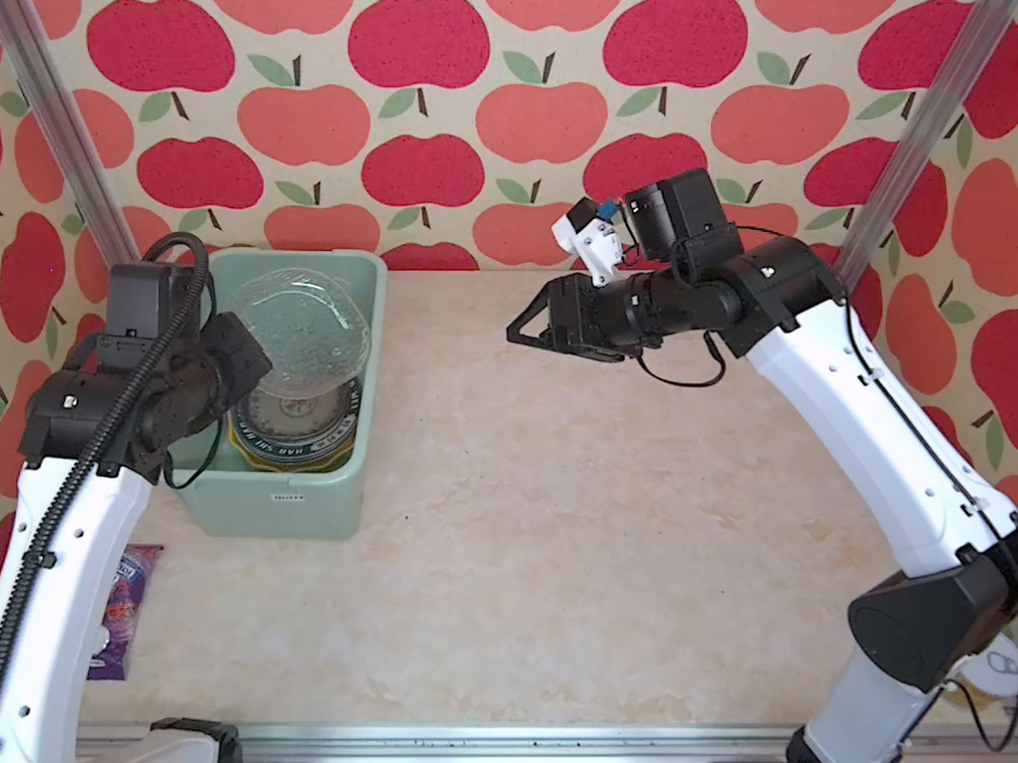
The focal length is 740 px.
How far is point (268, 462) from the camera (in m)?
0.978
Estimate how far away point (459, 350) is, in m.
1.150
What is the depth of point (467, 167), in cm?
111.4
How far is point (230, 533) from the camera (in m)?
0.948
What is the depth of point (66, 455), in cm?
44.4
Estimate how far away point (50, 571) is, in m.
0.416
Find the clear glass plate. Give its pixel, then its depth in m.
(441, 389), 1.095 m
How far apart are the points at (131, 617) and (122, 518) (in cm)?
49.3
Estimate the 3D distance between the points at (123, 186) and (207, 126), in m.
0.179
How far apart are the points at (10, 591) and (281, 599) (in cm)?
52.2
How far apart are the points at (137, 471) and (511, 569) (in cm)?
56.7
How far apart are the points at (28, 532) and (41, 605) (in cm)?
4.3
